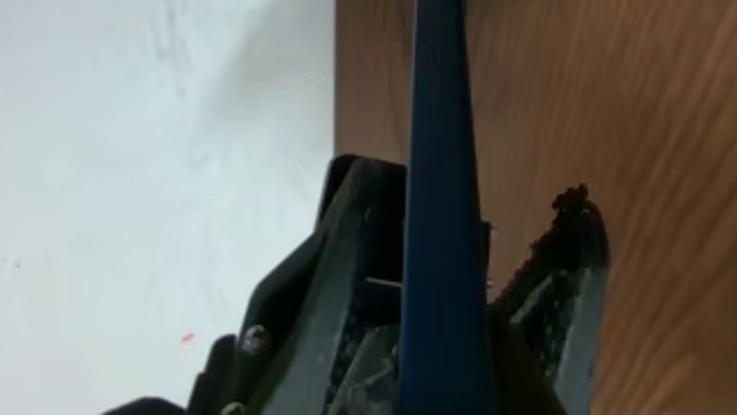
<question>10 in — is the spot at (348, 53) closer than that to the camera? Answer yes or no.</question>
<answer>No</answer>
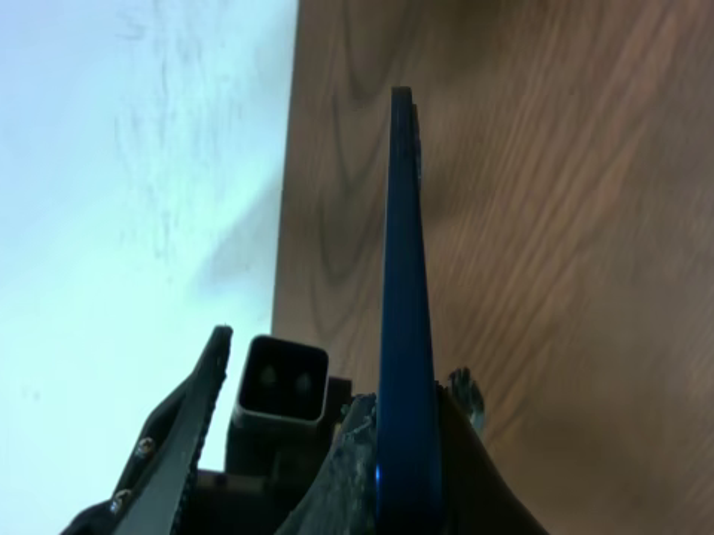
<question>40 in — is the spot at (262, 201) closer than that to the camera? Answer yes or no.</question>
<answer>Yes</answer>
